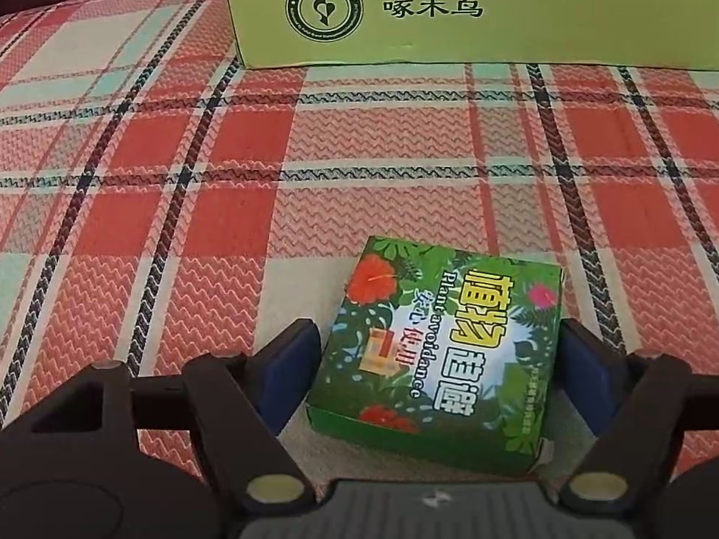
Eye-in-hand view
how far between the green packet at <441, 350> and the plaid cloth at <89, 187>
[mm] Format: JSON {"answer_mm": 173}
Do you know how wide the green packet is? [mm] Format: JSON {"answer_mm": 55}
